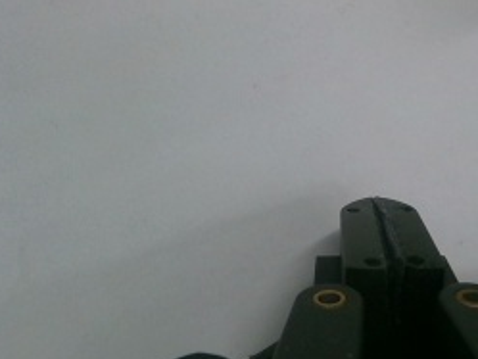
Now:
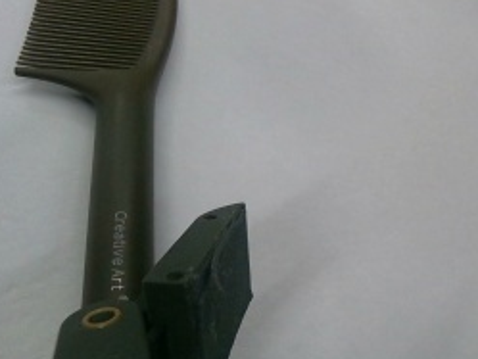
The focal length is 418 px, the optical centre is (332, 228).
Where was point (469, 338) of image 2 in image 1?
out of view
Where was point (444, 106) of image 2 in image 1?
out of view
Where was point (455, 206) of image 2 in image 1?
out of view
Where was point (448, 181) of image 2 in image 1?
out of view
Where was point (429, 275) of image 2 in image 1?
out of view
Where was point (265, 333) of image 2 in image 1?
out of view
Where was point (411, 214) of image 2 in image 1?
out of view
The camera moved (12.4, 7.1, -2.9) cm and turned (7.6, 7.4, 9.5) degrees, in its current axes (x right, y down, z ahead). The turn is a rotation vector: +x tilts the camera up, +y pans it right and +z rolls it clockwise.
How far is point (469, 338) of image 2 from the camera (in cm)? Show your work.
In image 1: out of view, so can't triangulate
Depth by eye ≈ 17.6 cm
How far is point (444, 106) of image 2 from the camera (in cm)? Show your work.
In image 1: out of view, so can't triangulate
Depth by eye ≈ 23.7 cm
